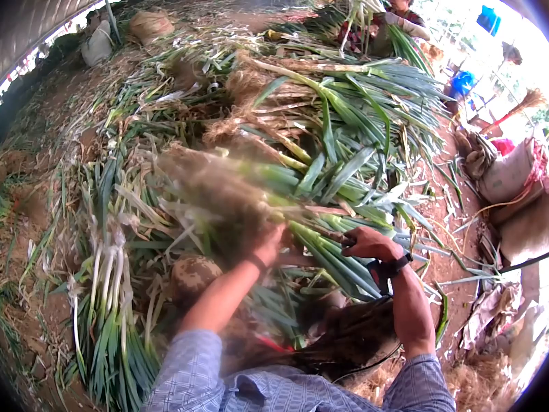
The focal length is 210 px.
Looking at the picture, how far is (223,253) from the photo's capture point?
776 mm

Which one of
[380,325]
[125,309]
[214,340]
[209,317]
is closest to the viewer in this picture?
[214,340]

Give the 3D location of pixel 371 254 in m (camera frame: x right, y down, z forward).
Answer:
(0.212, 0.106, 0.418)

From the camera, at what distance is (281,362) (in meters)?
0.425

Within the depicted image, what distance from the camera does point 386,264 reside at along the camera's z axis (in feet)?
1.268

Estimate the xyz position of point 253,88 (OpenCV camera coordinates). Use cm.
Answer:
(-7.6, -42.9, 68.5)

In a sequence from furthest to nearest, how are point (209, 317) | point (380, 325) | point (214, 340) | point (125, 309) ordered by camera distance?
point (125, 309), point (380, 325), point (209, 317), point (214, 340)

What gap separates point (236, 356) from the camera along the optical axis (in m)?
0.399

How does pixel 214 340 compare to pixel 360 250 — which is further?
pixel 360 250

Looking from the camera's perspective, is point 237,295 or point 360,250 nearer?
point 237,295

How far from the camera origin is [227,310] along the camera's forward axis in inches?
13.86

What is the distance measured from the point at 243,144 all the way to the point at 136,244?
1.905 feet

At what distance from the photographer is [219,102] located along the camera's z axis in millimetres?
1098

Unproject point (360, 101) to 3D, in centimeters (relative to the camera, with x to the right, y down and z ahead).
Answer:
(32.1, -37.7, 65.6)

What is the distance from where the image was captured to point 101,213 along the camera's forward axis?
0.714 meters

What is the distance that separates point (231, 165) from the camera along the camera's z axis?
0.589 m

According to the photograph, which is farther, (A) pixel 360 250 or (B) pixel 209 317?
(A) pixel 360 250

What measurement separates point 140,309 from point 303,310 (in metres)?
0.716

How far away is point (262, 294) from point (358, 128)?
71.5 centimetres

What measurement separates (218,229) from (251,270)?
1.194 feet

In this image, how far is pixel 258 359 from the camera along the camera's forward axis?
16.49 inches

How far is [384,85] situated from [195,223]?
2.889ft

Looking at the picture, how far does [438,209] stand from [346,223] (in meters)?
0.858
